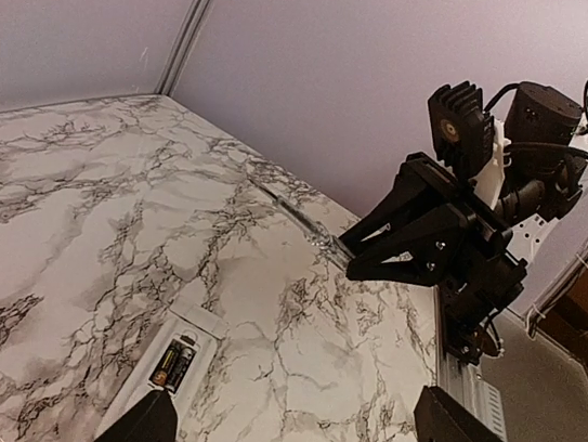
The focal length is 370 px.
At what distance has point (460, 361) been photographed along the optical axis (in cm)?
46.4

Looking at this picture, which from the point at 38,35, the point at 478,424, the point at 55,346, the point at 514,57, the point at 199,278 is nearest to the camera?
the point at 478,424

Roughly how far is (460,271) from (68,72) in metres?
0.65

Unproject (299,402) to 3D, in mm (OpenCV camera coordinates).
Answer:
(5, 160, 296)

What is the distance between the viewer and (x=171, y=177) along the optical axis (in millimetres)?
500

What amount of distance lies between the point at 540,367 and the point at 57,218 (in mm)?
823

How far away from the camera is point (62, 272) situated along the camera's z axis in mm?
277

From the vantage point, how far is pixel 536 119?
0.22m

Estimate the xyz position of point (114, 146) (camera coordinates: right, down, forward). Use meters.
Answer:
(-0.265, -0.109, 0.488)

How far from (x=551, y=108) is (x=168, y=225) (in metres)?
0.40

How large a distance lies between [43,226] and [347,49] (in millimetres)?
617

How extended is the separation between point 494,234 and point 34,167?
47.2cm

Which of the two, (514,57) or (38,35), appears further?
(514,57)

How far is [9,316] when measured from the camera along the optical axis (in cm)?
21.5

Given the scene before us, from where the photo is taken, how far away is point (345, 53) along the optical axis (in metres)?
0.68

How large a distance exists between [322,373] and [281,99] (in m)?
0.58

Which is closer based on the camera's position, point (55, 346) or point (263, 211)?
point (55, 346)

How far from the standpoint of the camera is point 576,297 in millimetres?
1603

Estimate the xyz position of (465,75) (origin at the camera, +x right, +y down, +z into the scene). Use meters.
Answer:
(0.329, -0.279, 0.613)

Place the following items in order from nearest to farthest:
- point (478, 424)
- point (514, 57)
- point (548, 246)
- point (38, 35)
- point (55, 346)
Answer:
point (478, 424) → point (55, 346) → point (38, 35) → point (514, 57) → point (548, 246)

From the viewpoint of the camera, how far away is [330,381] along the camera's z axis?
33.4 cm

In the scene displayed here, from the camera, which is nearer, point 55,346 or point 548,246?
point 55,346

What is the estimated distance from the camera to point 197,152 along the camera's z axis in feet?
1.99
